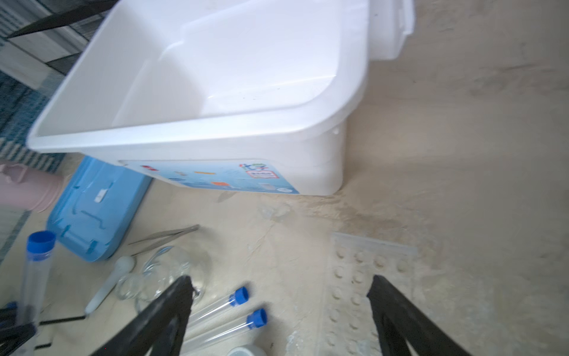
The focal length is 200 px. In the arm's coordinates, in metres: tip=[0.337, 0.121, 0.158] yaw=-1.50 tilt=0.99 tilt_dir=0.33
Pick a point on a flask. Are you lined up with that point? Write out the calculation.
Flask: at (153, 276)
Going straight down, the gripper lands at: (327, 287)
Offset right in the picture ≈ -0.176 m
Offset up in the picture ≈ 0.010 m
Picture right, in the arm's axes = (cos(yaw), sin(yaw)) = (cos(-1.50), sin(-1.50)) = (0.071, -0.997)
Picture up, in the arm's axes = (-sin(yaw), cos(yaw)) = (0.997, 0.071)
Move = offset right × picture right + offset up × picture up = -0.176 × (0.071, -0.997) + 0.010 × (0.997, 0.071) = (-0.003, 0.176) m
Goal = tip + move = (0.337, 0.121) + (-0.003, 0.176) = (0.334, 0.297) m
Distance to move = √((-0.003)² + 0.176²) = 0.176 m
Lined up (within 0.02 m)? 0.176 ≥ 0.02, so no
